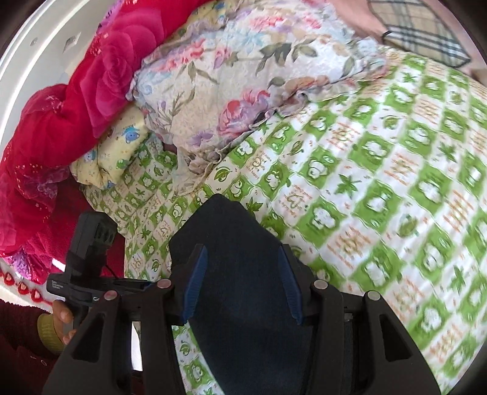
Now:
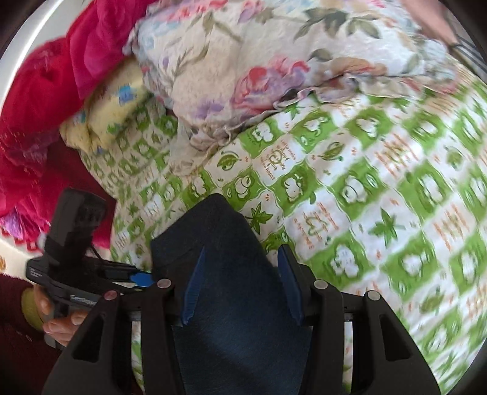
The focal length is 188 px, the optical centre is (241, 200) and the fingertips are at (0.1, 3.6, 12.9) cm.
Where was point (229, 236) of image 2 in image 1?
[233, 225]
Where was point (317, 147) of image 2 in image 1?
[285, 149]
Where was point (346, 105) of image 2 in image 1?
[301, 114]
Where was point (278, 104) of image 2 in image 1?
[252, 126]
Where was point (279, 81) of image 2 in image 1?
[250, 108]
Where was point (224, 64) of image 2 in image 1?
[208, 102]
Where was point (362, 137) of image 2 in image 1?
[315, 132]
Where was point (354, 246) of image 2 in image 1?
[326, 205]
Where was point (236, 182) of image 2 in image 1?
[231, 187]
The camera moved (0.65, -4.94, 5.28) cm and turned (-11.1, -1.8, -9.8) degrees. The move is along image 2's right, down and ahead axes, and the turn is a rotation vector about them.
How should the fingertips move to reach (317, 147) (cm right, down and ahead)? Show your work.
Match in image 1: (285, 149)
Lens distortion: small
With the camera's turn undone = (285, 149) rotated by (11.1, 1.8, 9.8) degrees = (307, 116)
Parallax in y = 116 - 147 = -31 px
Pixels from centre = 116 - 200 = -84 px
Depth = (focal length * move down - pixels from centre * move ahead) / parallax = (188 * (-4.94) - (-84) * 5.28) / (-31) = (-928.72 - (-443.52)) / (-31) = -485.2 / (-31) = 15.7 cm
Right of the camera: about 6.9 cm
Down from the camera: about -4.8 cm
From the fingertips = (right, down, depth) - fingertips = (6.9, -4.8, 15.7) - (0.1, 3.6, 12.9) = (6.8, -8.4, 2.8) cm
If I closed now, would that point be between the fingertips? no
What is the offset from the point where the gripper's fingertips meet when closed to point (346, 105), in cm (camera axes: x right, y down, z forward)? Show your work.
Match in image 1: (301, 114)
Lens distortion: too large to triangulate
Depth by eye: about 15.2 cm
Right of the camera: about 10.8 cm
Down from the camera: about -9.7 cm
From the fingertips = (right, down, depth) - fingertips = (10.8, -9.7, 15.2) - (0.1, 3.6, 12.9) = (10.7, -13.3, 2.3) cm
If I closed now, would that point be between the fingertips? no
